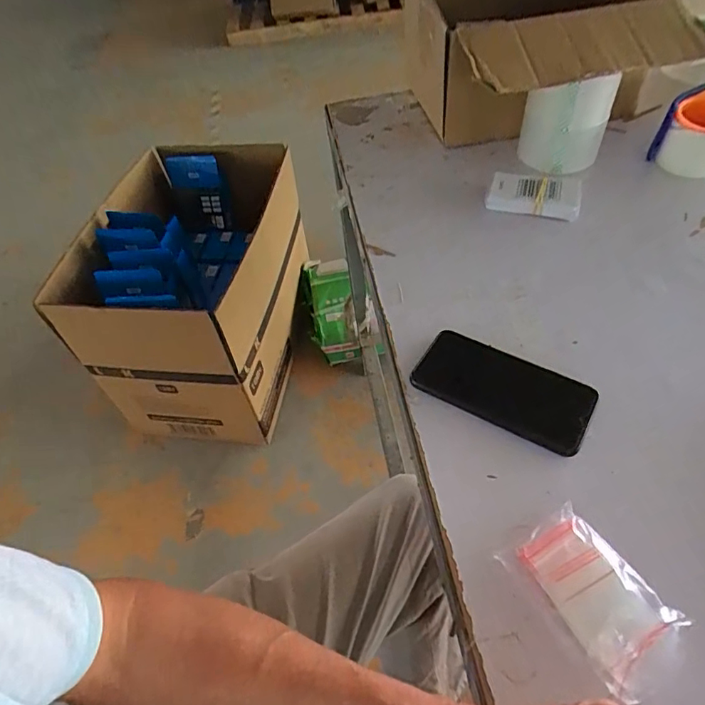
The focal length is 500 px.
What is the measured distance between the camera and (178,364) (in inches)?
43.26

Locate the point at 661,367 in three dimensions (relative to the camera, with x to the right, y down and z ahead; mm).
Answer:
(299, 14, 482)

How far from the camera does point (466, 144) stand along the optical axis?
791 mm

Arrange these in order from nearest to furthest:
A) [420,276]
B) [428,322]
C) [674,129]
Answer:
[428,322]
[420,276]
[674,129]

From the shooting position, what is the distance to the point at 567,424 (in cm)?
43.3

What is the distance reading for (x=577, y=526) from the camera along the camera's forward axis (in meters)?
0.376

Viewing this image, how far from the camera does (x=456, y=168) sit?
732 mm

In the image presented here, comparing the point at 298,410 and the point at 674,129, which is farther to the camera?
the point at 298,410

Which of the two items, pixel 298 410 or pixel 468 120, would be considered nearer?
pixel 468 120

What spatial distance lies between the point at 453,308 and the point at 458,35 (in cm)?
40.2

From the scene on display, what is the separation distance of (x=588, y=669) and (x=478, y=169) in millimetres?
624

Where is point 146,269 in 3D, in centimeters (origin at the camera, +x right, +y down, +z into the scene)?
(-44.8, -18.0, 108.2)

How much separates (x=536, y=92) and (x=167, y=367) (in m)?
0.884

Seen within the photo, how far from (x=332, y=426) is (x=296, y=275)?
51.1 centimetres

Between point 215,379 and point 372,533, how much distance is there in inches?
26.22

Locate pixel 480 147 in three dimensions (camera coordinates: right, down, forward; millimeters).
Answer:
(199, -320, 778)

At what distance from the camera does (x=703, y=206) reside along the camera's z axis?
0.639m

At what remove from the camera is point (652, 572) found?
366mm

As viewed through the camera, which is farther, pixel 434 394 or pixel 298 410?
pixel 298 410

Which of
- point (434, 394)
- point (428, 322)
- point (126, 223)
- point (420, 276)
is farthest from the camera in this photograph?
point (126, 223)

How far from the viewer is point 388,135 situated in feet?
2.723

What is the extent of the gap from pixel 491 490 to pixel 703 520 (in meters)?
0.159

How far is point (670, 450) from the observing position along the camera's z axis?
16.59 inches
